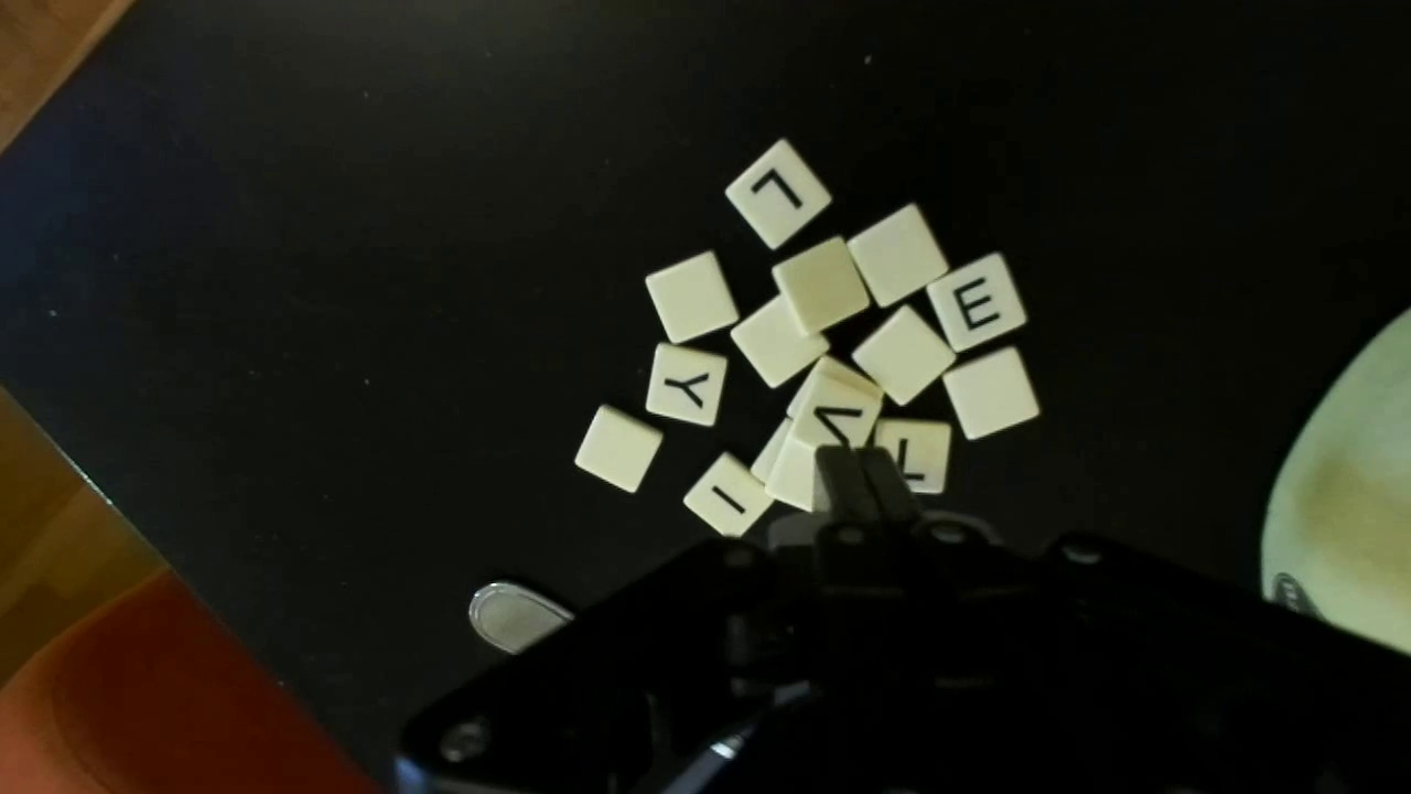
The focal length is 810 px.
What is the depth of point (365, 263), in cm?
21.4
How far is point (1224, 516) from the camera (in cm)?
20.4
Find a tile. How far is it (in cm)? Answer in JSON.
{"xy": [776, 194], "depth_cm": 19.4}
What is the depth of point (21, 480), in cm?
131.5
